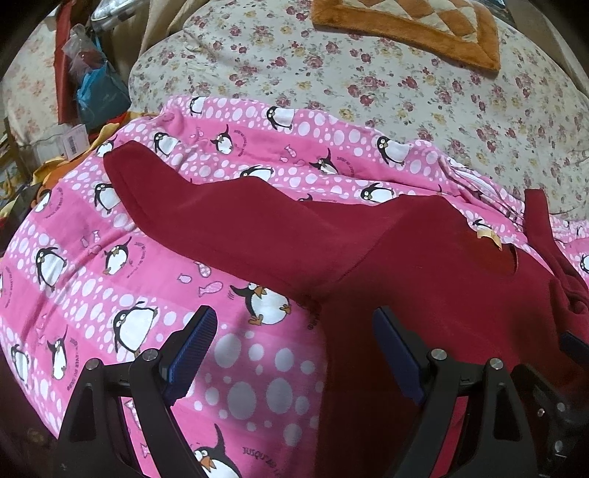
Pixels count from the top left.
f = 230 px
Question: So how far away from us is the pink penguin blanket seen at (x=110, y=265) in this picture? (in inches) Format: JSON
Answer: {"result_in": 7.7}

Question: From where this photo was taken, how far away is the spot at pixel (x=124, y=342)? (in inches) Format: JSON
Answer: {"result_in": 5.1}

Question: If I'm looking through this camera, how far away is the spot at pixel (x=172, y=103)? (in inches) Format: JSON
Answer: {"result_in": 14.2}

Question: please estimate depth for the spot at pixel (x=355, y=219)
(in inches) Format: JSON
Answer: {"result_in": 8.7}

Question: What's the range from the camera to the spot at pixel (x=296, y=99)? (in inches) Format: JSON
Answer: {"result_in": 13.7}

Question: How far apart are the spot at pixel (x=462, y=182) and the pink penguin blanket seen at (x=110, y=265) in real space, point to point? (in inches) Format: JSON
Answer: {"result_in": 20.0}

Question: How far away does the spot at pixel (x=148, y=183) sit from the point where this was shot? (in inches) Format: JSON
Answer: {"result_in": 10.7}

